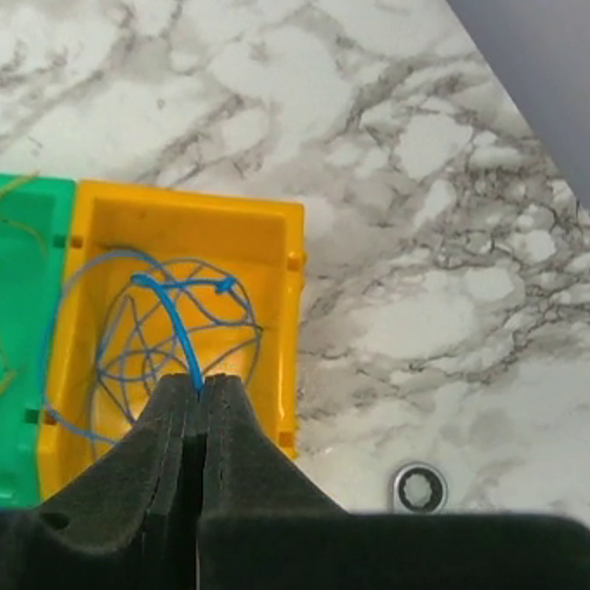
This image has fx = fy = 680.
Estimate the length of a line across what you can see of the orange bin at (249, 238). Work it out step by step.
True span ~ 11.8 cm
Edge pixels: (54, 339), (295, 352)
Apparent span = sqrt((295 - 54)**2 + (352 - 339)**2) = 241 px
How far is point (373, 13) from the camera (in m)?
0.484
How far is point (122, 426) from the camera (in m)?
0.389
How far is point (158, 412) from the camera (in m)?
0.116
